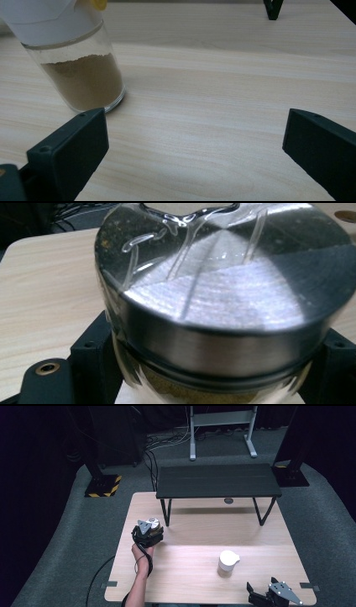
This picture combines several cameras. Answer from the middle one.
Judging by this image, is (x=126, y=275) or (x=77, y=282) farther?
(x=77, y=282)

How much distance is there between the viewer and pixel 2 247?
1.30 metres

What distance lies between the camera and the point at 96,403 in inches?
2.94

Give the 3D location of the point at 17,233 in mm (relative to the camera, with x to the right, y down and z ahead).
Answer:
(-861, -376, 1285)

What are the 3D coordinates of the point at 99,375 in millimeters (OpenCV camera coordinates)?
(-23, 21, 72)

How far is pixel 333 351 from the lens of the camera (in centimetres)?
6.8

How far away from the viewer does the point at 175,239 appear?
61mm

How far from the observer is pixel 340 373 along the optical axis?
7.0cm

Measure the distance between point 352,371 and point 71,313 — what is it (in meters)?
0.22

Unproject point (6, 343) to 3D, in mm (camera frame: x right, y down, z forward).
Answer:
(-143, 34, 200)

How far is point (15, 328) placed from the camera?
21.2cm

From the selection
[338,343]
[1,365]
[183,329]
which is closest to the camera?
[183,329]

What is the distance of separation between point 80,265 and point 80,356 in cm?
23.7

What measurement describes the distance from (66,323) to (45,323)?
19 millimetres

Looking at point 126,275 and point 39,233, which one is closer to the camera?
point 126,275

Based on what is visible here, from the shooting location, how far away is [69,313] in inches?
8.82

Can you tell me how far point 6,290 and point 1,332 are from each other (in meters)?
0.06

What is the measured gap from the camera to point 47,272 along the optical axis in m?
0.27

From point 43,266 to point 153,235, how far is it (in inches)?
10.55

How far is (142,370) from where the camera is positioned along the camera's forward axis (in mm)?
63

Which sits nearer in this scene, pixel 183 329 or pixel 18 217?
pixel 183 329

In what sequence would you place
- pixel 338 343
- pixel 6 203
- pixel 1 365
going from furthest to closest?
pixel 6 203 → pixel 1 365 → pixel 338 343

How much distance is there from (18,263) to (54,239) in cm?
6.3
